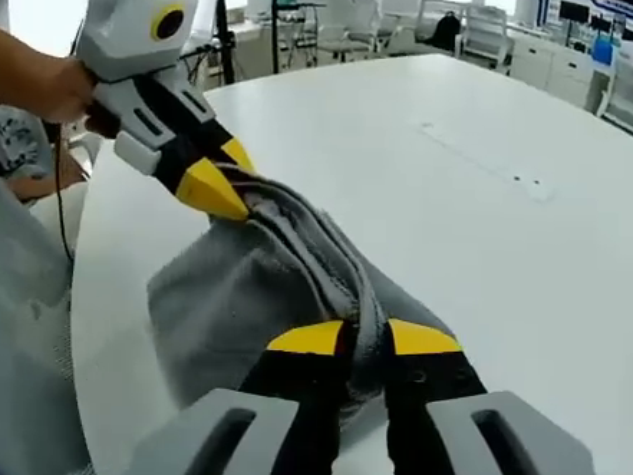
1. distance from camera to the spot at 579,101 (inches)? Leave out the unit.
63.6
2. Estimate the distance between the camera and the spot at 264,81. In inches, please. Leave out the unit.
29.8
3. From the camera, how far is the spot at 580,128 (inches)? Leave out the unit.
19.3
